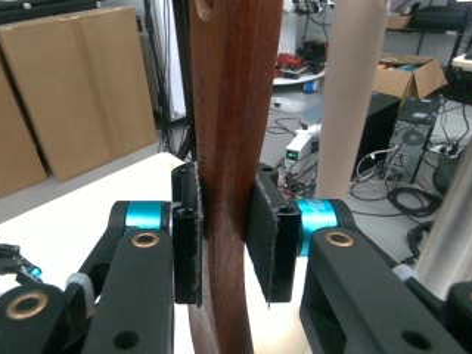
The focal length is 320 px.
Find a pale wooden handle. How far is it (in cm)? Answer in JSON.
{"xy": [354, 89], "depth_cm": 12.3}
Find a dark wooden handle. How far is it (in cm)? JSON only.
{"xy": [233, 89], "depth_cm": 7.3}
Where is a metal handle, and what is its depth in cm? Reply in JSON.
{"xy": [465, 205], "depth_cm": 11.4}
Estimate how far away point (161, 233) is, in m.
0.071
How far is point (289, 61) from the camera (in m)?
2.771
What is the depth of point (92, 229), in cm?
60.6
